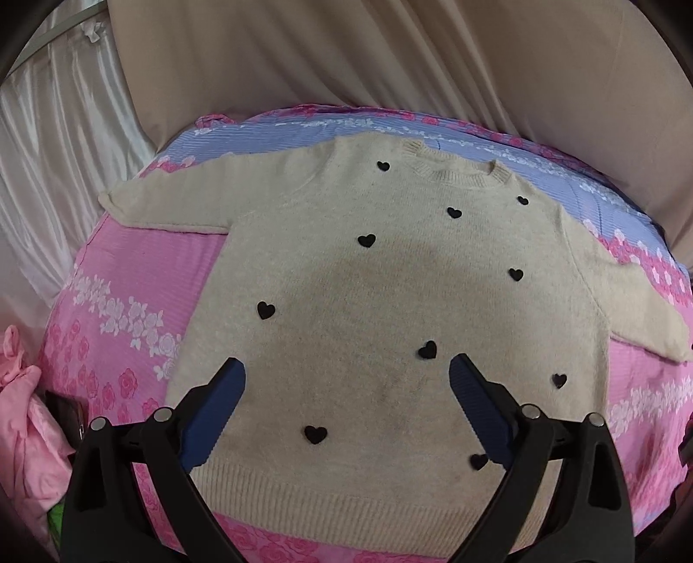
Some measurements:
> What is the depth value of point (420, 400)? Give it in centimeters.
21.5 cm
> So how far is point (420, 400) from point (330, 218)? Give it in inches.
8.9 in
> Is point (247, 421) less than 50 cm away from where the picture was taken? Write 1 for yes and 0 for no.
1
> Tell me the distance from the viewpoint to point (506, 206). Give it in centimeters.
32.2 cm
